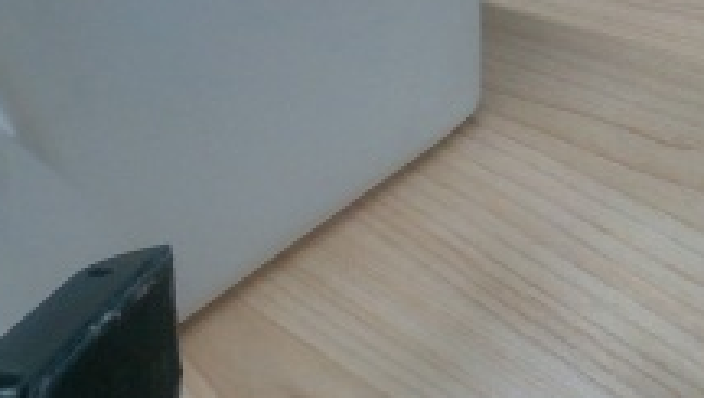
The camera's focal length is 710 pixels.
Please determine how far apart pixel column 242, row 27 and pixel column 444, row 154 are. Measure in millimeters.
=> Approximately 85 mm.
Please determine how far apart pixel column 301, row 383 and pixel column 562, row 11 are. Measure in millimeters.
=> Approximately 188 mm.
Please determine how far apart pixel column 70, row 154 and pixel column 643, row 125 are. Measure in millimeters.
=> Approximately 158 mm.
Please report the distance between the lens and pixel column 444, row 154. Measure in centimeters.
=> Approximately 21.3 cm.
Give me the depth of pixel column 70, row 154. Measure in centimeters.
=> Approximately 13.2 cm.
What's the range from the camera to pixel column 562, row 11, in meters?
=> Approximately 0.275 m.
